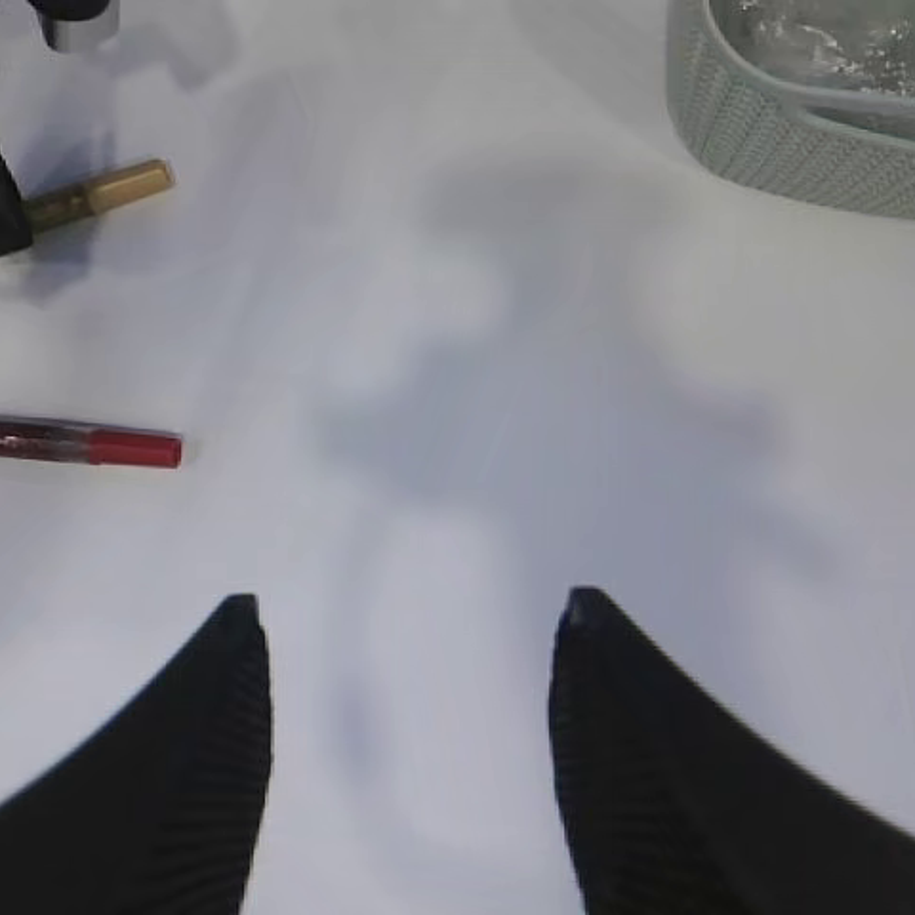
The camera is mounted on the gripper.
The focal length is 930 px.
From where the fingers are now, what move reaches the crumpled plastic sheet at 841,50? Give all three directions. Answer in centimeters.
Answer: 17.1 to the right, 5.4 up and 28.1 forward
